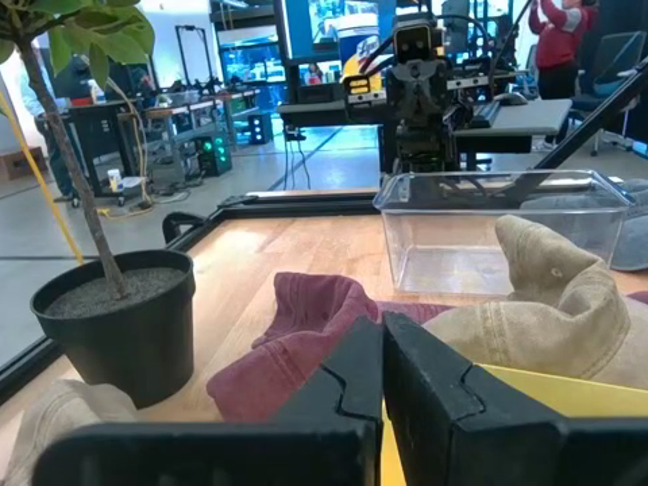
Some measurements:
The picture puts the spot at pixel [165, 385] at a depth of 365 millimetres.
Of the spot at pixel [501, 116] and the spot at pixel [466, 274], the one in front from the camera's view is the spot at pixel [466, 274].
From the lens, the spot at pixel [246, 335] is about 450 millimetres away.
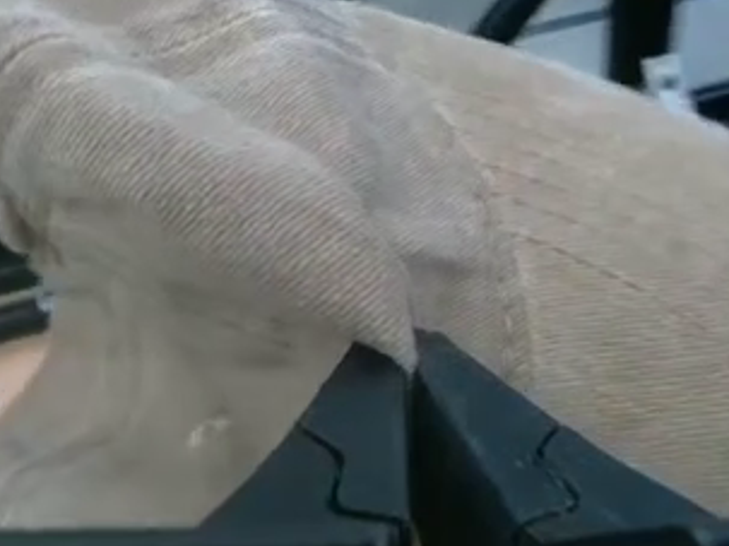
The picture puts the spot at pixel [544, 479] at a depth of 66 millimetres.
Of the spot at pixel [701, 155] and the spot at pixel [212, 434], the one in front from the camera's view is the spot at pixel [212, 434].
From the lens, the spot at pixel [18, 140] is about 111 millimetres away.
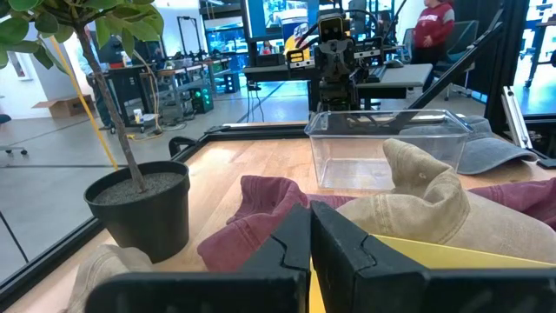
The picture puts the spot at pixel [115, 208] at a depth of 301 millimetres.
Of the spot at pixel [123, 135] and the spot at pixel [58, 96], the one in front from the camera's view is the spot at pixel [123, 135].
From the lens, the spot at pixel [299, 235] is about 75 millimetres away.
